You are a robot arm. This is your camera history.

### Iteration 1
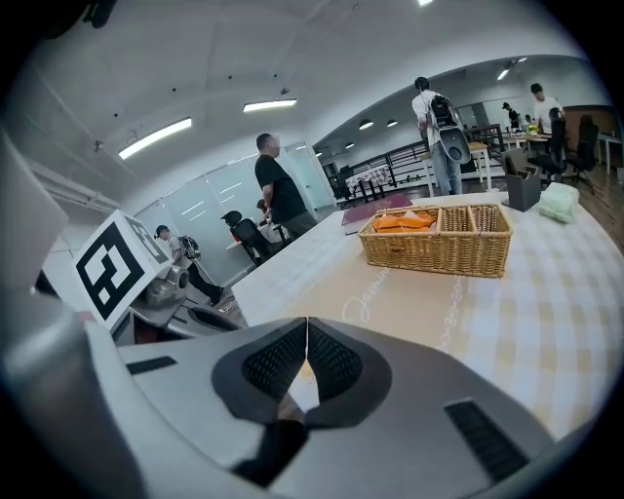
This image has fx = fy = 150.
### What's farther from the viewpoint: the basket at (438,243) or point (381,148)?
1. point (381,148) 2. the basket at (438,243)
1.


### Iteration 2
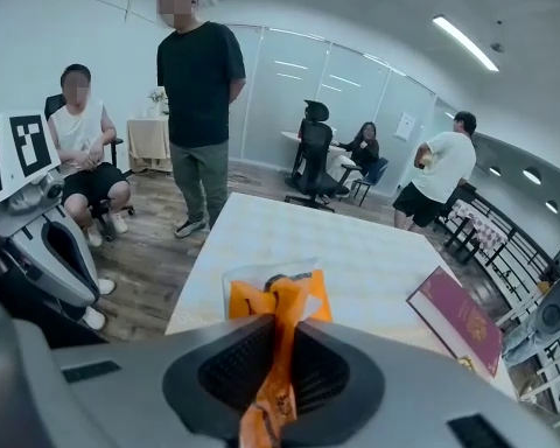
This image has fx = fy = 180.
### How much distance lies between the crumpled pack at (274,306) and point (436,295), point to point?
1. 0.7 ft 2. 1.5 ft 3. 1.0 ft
2.


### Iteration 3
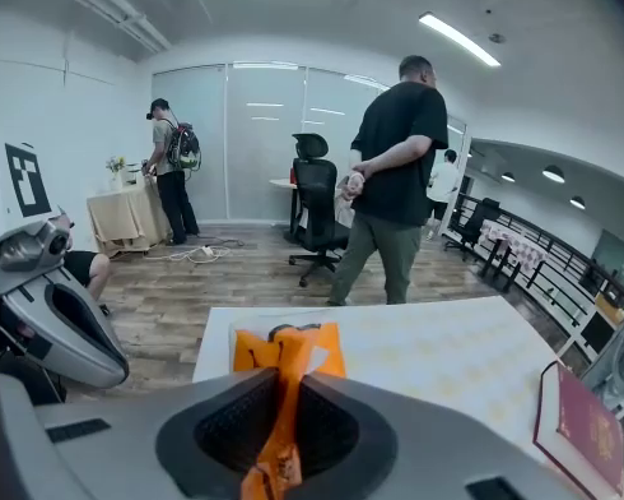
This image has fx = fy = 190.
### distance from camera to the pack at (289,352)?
0.3 ft

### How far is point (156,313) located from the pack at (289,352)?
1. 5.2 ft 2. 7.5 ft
1.


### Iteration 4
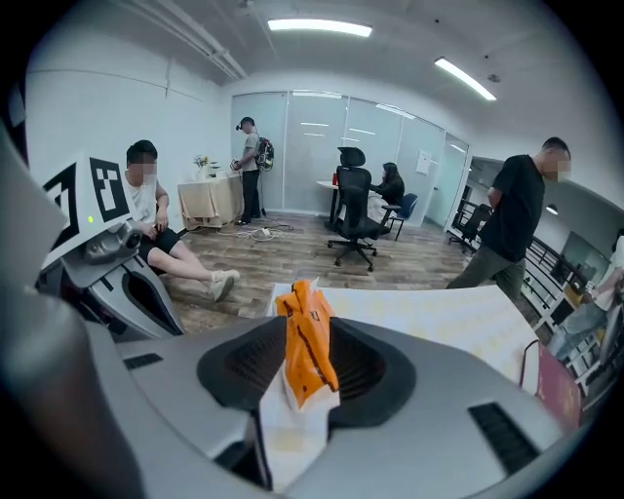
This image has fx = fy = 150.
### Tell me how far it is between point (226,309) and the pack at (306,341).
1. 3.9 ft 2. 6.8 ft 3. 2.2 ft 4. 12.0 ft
1.

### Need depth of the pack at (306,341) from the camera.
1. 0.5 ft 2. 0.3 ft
1.

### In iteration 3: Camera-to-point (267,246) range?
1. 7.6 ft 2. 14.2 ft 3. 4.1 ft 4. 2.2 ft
1.

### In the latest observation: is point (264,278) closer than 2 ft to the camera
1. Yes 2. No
2.

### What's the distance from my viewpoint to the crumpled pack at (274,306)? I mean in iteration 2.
0.3 ft

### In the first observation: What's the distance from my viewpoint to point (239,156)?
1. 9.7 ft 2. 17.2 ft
1.

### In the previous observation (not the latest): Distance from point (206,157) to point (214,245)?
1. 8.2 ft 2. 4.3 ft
2.

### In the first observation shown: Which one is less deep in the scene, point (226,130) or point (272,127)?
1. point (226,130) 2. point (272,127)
1.

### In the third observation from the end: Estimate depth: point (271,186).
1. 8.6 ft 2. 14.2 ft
1.

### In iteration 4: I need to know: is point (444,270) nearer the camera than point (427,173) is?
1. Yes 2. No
1.

